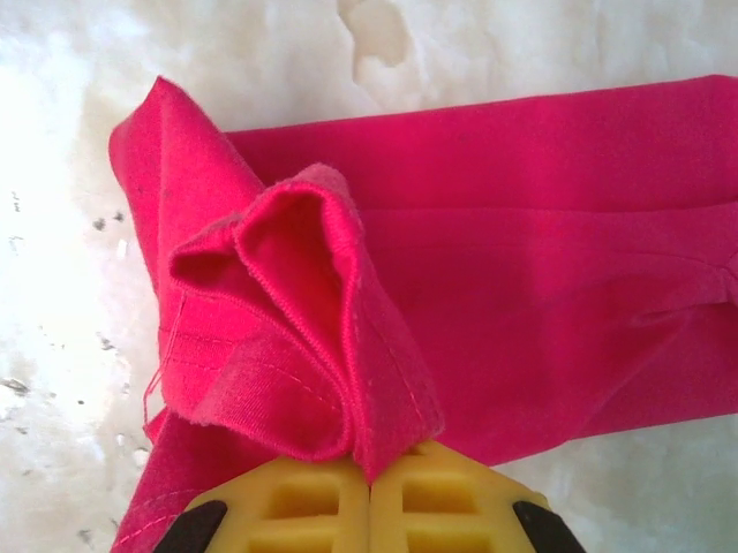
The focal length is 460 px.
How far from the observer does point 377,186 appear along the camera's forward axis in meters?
0.191

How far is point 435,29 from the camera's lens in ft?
0.625

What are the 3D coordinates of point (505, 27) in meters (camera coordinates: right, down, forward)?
(0.059, -0.111, 0.195)

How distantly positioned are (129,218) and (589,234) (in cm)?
19.9

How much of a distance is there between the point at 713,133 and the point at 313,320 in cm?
23.9

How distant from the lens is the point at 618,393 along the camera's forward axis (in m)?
0.224

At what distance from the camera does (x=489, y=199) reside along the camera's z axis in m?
0.199

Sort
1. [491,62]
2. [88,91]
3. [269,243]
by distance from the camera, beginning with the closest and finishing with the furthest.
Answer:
[269,243], [88,91], [491,62]

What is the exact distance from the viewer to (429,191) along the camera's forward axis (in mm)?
194

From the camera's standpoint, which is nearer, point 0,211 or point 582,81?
point 0,211

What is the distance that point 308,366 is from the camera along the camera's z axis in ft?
0.255

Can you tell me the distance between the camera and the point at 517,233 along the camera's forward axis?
20.1 centimetres

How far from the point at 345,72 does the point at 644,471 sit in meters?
0.256

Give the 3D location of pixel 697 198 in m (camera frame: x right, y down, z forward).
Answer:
(0.158, -0.040, 0.217)

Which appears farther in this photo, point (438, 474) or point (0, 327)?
point (0, 327)

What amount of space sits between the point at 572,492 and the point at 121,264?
0.247 metres

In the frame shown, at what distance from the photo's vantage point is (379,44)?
0.615 ft

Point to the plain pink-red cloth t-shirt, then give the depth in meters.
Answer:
[519, 347], 0.209 meters
